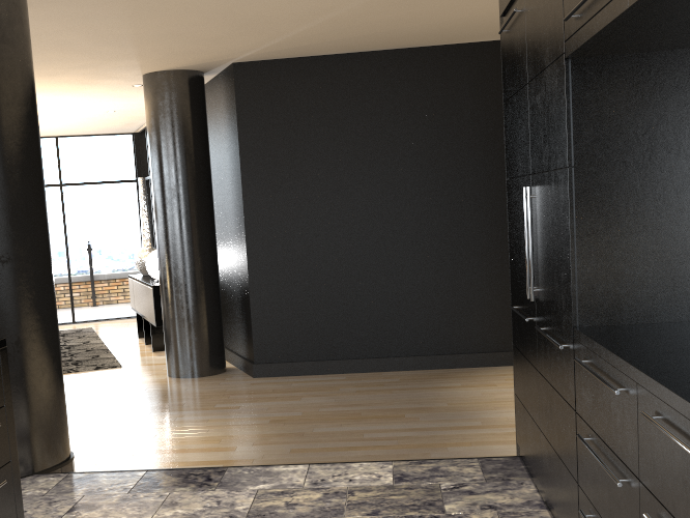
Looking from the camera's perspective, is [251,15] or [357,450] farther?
[251,15]

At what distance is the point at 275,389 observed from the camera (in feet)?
24.5

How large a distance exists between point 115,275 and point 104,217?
2.86 feet

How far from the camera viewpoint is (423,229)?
7894 millimetres

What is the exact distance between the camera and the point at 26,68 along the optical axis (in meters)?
4.54

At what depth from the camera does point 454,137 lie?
7839 millimetres

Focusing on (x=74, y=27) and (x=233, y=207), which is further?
(x=233, y=207)

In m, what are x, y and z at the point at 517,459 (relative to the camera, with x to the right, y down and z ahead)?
(0.81, 0.94, 4.30)

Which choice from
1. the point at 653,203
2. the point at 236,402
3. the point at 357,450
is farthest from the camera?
the point at 236,402

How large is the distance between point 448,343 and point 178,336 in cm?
240

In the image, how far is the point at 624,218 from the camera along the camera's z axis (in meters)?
2.85

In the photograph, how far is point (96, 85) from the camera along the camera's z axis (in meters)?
8.60

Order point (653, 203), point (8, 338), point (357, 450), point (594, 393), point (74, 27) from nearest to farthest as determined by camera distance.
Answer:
point (594, 393) < point (653, 203) < point (8, 338) < point (357, 450) < point (74, 27)

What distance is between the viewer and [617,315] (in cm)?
287

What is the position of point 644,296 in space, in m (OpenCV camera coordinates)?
(0.92, 0.12, 2.87)

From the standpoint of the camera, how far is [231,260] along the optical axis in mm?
8551

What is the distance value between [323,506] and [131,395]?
4149 mm

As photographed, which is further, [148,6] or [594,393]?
[148,6]

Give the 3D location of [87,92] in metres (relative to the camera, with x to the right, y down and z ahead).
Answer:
(-2.55, -1.64, 9.02)

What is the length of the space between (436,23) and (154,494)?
426 centimetres

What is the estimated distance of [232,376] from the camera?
26.7ft

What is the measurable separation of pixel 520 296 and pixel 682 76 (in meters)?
1.38

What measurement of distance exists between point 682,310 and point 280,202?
5.35m
